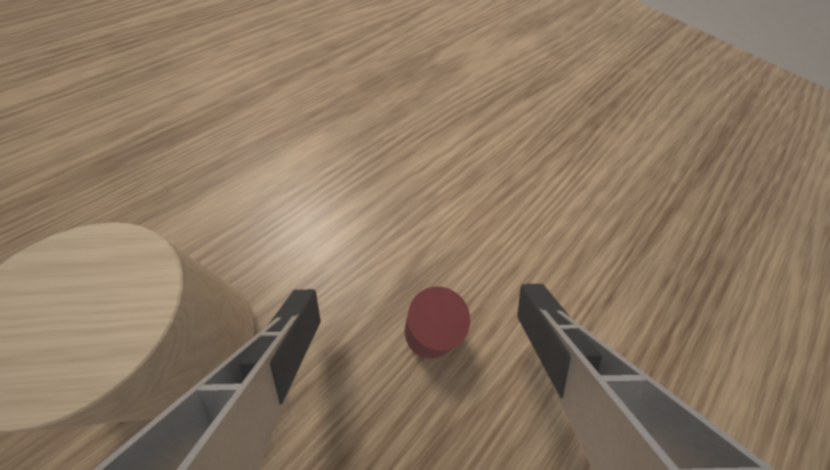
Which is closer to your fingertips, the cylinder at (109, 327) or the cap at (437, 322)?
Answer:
The cap
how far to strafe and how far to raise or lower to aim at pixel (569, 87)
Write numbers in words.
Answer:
Five inches to the right and four inches up
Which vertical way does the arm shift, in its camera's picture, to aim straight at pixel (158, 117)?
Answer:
Up
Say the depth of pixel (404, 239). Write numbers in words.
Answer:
Six inches
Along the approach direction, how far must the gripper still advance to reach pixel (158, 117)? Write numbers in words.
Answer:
Four inches
